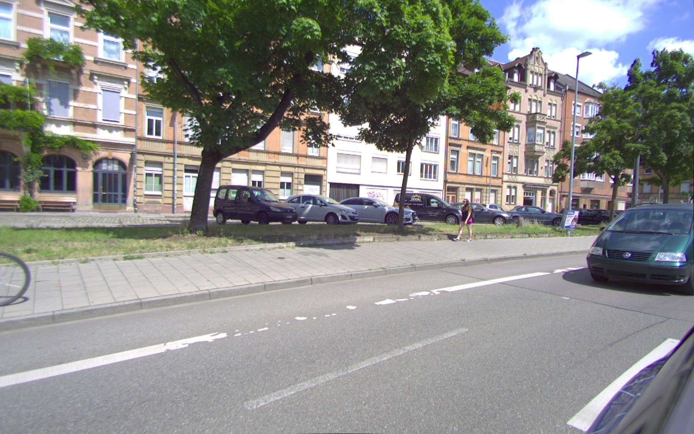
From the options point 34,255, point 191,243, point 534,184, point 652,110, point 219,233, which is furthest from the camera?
point 534,184

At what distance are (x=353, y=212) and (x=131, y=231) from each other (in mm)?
9130

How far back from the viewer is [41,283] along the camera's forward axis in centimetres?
569

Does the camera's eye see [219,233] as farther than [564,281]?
Yes

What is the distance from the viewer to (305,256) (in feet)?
29.3

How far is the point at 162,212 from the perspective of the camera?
24026mm

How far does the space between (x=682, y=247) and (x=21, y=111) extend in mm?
27307

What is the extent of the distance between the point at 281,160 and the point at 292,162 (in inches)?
35.9

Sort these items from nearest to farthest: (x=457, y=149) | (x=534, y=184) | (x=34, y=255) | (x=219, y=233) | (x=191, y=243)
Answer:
(x=34, y=255) < (x=191, y=243) < (x=219, y=233) < (x=457, y=149) < (x=534, y=184)

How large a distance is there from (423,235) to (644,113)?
708 inches

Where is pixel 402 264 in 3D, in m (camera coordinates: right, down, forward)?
(1.48, 1.21, 8.78)

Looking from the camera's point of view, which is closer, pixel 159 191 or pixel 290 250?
pixel 290 250

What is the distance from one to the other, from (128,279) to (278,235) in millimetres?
5067

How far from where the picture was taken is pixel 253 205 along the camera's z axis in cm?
1516

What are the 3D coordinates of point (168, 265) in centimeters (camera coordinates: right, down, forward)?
(-351, 102, 725)

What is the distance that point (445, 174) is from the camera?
3704 cm

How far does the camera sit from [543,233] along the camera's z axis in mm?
16792

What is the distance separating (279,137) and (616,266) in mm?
24138

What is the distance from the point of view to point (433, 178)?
3640cm

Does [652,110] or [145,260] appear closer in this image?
[145,260]

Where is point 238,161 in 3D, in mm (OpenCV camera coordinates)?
(-7648, -3632, 26407)

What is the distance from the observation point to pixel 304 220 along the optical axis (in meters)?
17.0

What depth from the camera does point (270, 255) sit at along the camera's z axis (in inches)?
348
